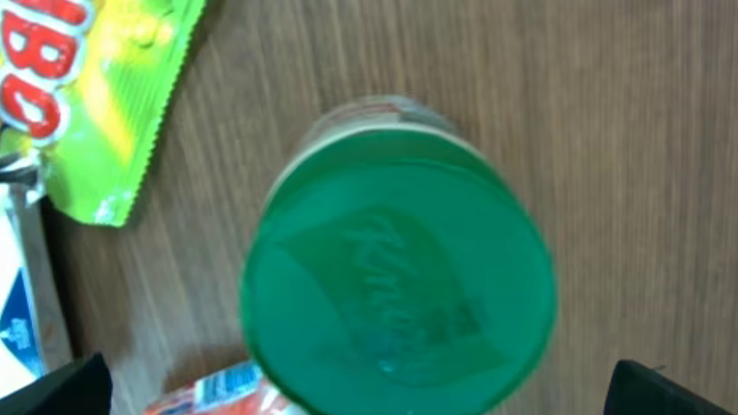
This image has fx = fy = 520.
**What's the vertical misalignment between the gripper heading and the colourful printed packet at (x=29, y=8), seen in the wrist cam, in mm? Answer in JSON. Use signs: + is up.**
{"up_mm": 59}

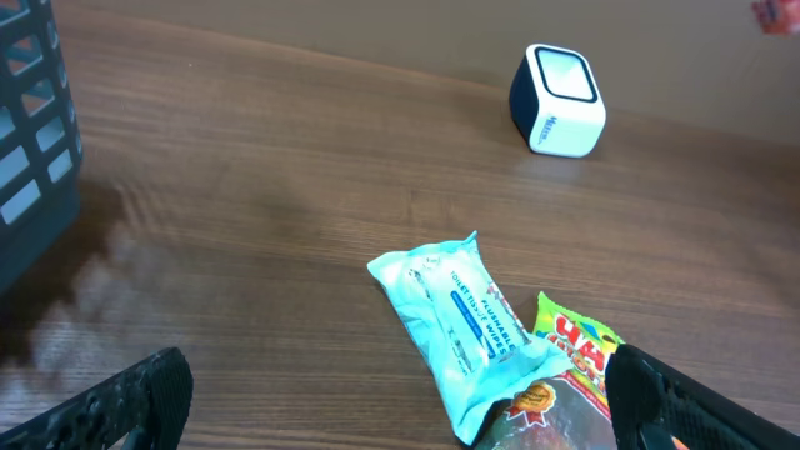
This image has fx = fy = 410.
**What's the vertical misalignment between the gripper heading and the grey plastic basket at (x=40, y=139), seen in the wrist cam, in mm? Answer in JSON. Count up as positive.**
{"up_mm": 19}

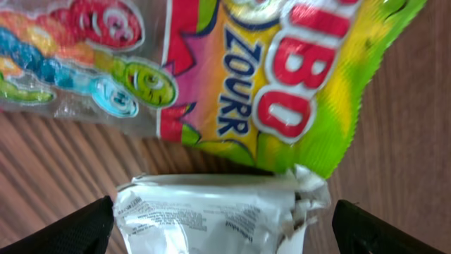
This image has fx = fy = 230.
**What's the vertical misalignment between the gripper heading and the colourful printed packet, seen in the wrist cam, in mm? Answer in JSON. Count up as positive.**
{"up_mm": 53}

